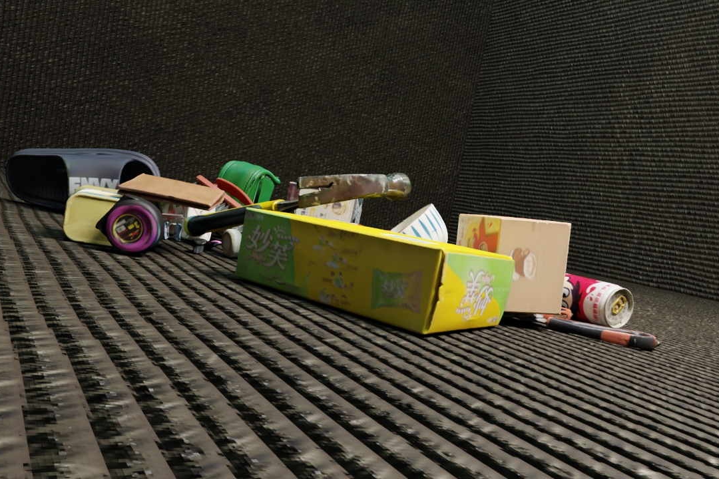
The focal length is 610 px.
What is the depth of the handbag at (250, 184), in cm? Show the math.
Edges: (224, 164), (270, 198)
Physical span ~ 9.7 cm
Apparent span = sqrt((270 - 224)**2 + (198 - 164)**2) = 57 px
Depth = focal length * physical span / apparent span = 610 * 9.7 / 57 = 103.8 cm
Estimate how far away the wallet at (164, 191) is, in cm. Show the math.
Edges: (123, 182), (221, 202)
Physical span ~ 11.2 cm
Apparent span = sqrt((221 - 123)**2 + (202 - 182)**2) = 100 px
Depth = focal length * physical span / apparent span = 610 * 11.2 / 100 = 68.3 cm
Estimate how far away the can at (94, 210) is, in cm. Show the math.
Edges: (96, 186), (85, 243)
Physical span ~ 6.3 cm
Apparent span = sqrt((96 - 85)**2 + (243 - 186)**2) = 58 px
Depth = focal length * physical span / apparent span = 610 * 6.3 / 58 = 66.3 cm
